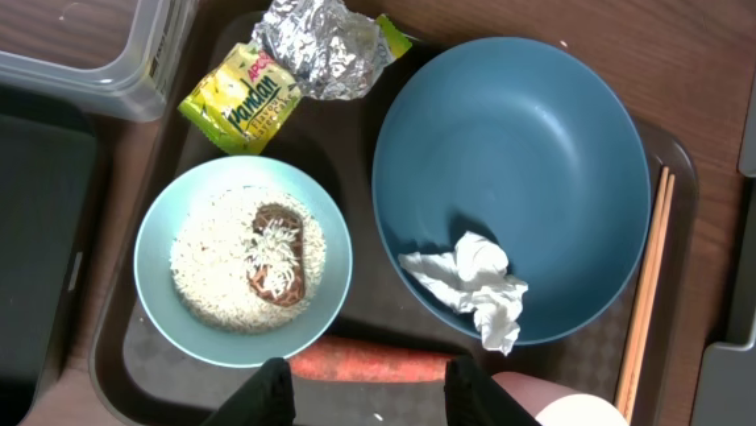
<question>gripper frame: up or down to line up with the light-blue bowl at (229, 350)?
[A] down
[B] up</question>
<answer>A</answer>
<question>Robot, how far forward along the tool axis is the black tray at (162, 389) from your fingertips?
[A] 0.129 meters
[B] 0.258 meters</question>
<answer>A</answer>
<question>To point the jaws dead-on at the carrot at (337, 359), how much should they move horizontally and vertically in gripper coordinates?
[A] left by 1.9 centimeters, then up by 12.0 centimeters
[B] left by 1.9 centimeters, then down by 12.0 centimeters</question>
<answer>B</answer>
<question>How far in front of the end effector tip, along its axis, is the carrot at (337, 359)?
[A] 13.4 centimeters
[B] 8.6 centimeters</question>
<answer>A</answer>
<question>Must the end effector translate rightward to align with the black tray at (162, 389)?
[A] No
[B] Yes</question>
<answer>A</answer>
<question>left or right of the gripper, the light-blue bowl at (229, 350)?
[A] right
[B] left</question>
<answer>B</answer>
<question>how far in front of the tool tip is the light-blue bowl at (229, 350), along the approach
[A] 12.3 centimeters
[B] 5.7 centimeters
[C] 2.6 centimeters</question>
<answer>A</answer>
